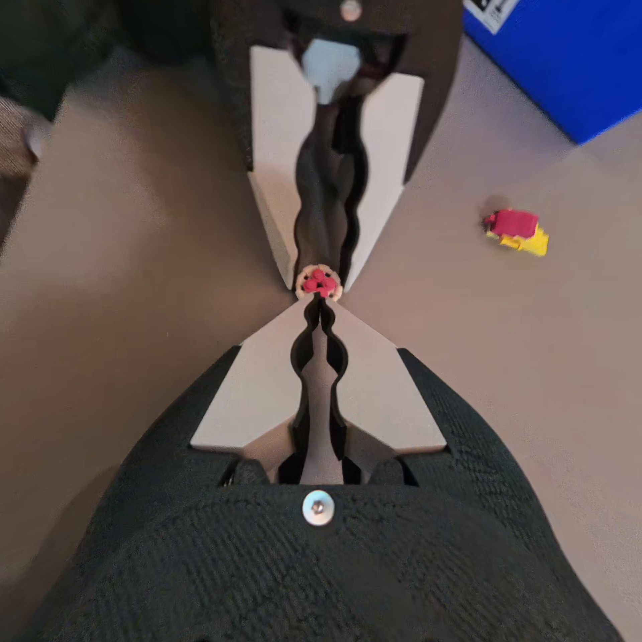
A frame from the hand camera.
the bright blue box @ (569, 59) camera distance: 19.0 cm
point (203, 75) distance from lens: 17.3 cm
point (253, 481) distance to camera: 5.7 cm
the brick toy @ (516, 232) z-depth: 18.5 cm
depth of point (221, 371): 8.7 cm
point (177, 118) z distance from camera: 16.6 cm
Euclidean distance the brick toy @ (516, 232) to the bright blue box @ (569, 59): 13.0 cm
